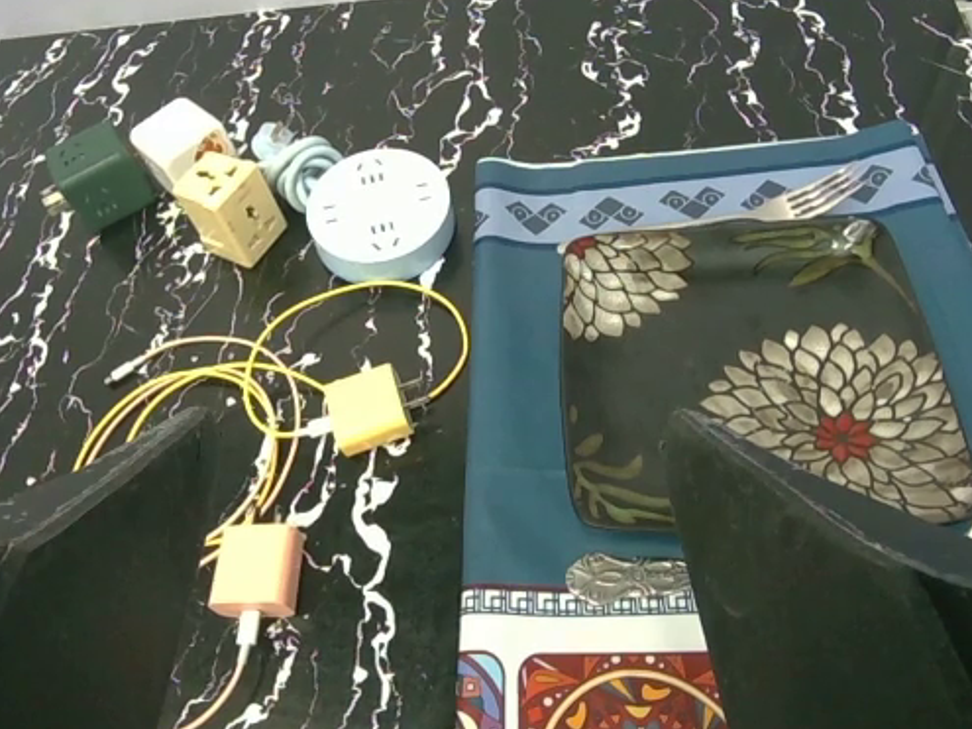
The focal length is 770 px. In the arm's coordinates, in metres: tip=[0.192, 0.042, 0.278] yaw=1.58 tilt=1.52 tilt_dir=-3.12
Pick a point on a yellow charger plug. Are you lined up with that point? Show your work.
Yellow charger plug: at (370, 411)
Spot straight below the gripper: (554, 700)
Gap right in the image ~ -0.090 m
Gap up in the image ~ 0.150 m
Image right, in the arm's axes = (cos(yaw), sin(yaw)) = (cos(1.58), sin(1.58)) = (-0.009, 1.000)
Image up, in the arm's axes = (-sin(yaw), cos(yaw)) = (-1.000, -0.009)
Move = gap right * image right + gap up * image up = -0.090 * (-0.009, 1.000) + 0.150 * (-1.000, -0.009) = (-0.149, -0.091) m
Goal = tip + move = (0.192, 0.042) + (-0.149, -0.091) = (0.043, -0.049) m
Distance to move = sqrt((-0.149)**2 + (-0.091)**2) = 0.175 m
Lined up (within 0.02 m)? 0.175 >= 0.02, so no
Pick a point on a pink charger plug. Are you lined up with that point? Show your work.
Pink charger plug: at (256, 572)
Spot straight below the gripper: (554, 700)
Gap right in the image ~ -0.146 m
Gap up in the image ~ 0.062 m
Image right, in the arm's axes = (cos(yaw), sin(yaw)) = (cos(1.58), sin(1.58)) = (-0.009, 1.000)
Image up, in the arm's axes = (-sin(yaw), cos(yaw)) = (-1.000, -0.009)
Move = gap right * image right + gap up * image up = -0.146 * (-0.009, 1.000) + 0.062 * (-1.000, -0.009) = (-0.061, -0.147) m
Goal = tip + move = (0.192, 0.042) + (-0.061, -0.147) = (0.131, -0.105) m
Distance to move = sqrt((-0.061)**2 + (-0.147)**2) = 0.159 m
Lined up (within 0.02 m)? 0.159 >= 0.02, so no
